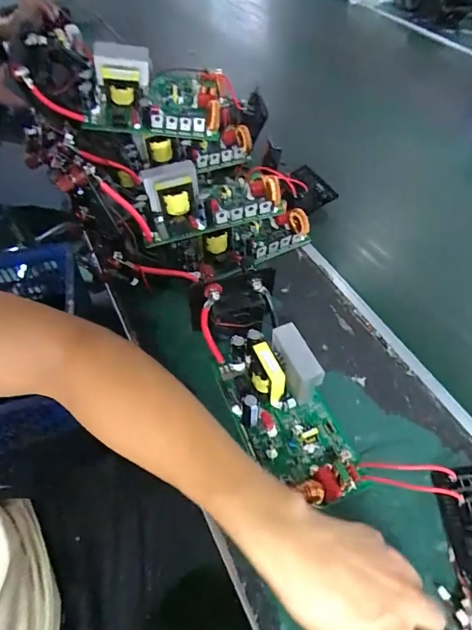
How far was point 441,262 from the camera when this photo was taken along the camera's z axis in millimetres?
1345

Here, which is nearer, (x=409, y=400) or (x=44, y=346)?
(x=44, y=346)

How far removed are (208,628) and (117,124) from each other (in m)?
0.666

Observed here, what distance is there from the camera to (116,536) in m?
0.506

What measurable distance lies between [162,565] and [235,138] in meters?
0.612

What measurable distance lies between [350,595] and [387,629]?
2.8 cm

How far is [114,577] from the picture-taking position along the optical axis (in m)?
0.491

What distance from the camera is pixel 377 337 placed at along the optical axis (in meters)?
0.504

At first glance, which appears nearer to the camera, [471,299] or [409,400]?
[409,400]

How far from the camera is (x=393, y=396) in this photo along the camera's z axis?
0.449m

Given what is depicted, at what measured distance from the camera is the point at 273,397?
1.409 ft

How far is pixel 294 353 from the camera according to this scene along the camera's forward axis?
16.67 inches

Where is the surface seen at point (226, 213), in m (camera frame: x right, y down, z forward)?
(-0.013, -0.132, 0.535)

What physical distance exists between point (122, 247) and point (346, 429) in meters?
0.345

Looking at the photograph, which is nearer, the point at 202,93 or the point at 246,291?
the point at 246,291

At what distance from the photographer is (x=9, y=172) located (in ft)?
3.720

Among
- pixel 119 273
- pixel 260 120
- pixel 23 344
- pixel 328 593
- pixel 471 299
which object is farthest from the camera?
pixel 471 299

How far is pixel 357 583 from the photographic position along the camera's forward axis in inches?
10.35

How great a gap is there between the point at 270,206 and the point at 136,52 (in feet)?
0.973

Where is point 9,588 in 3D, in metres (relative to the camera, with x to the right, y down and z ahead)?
(-0.198, 0.239, 0.359)

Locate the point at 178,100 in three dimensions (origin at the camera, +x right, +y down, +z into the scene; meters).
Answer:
(-0.085, -0.319, 0.613)

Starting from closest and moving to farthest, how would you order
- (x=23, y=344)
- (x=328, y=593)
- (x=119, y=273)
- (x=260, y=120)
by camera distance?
(x=328, y=593) → (x=23, y=344) → (x=119, y=273) → (x=260, y=120)

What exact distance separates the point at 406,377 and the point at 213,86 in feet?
1.613
